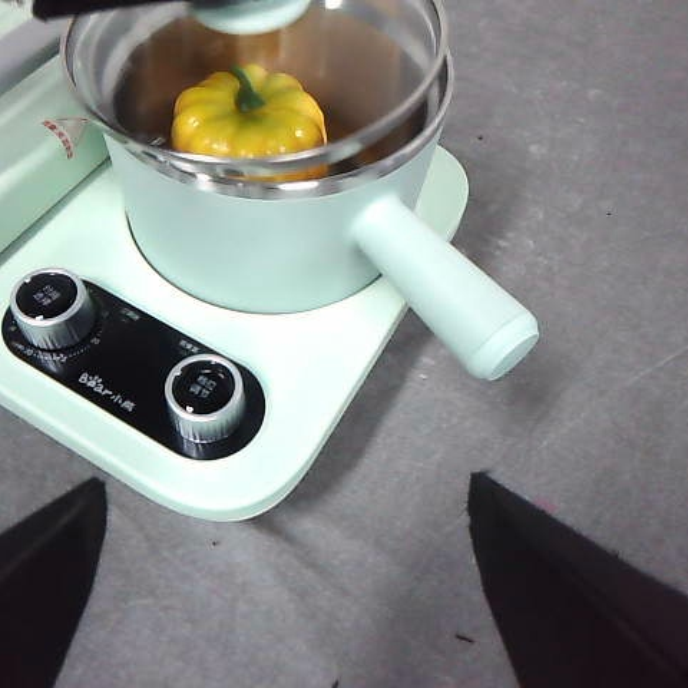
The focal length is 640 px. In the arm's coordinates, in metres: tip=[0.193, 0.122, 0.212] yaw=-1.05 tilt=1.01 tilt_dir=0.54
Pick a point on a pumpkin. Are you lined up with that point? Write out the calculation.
Pumpkin: at (247, 118)
Going straight down, the gripper lands at: (295, 678)
Gap right in the picture ≈ -0.022 m
Gap up in the picture ≈ 0.226 m
Picture right, in the arm's axes = (cos(yaw), sin(yaw)) = (cos(-1.05), sin(-1.05)) = (0.498, -0.867)
Picture up, in the arm's axes = (-sin(yaw), cos(yaw)) = (0.867, 0.498)
Move = gap right * picture right + gap up * picture up = -0.022 * (0.498, -0.867) + 0.226 * (0.867, 0.498) = (0.185, 0.132) m
Goal = tip + move = (0.193, 0.122) + (0.185, 0.132) = (0.378, 0.254) m
Length of the move = sqrt(0.185^2 + 0.132^2) = 0.227 m
Lined up (within 0.02 m)? 0.227 >= 0.02, so no
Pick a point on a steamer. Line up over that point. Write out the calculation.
Steamer: at (275, 231)
Going straight down, the gripper lands at: (295, 678)
Gap right in the picture ≈ -0.007 m
Gap up in the picture ≈ 0.143 m
Picture right, in the arm's axes = (cos(yaw), sin(yaw)) = (cos(-1.05), sin(-1.05)) = (0.498, -0.867)
Picture up, in the arm's axes = (-sin(yaw), cos(yaw)) = (0.867, 0.498)
Move = gap right * picture right + gap up * picture up = -0.007 * (0.498, -0.867) + 0.143 * (0.867, 0.498) = (0.120, 0.077) m
Goal = tip + move = (0.193, 0.122) + (0.120, 0.077) = (0.313, 0.199) m
Length of the move = sqrt(0.120^2 + 0.077^2) = 0.143 m
Lined up before the move (within 0.02 m)? 0.143 >= 0.02, so no
